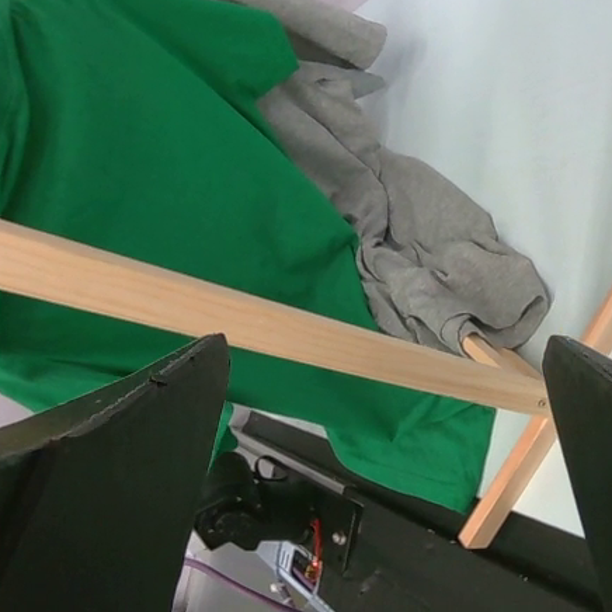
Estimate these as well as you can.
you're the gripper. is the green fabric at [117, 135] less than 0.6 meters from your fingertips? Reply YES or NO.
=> YES.
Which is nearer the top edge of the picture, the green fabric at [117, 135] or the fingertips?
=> The green fabric at [117, 135].
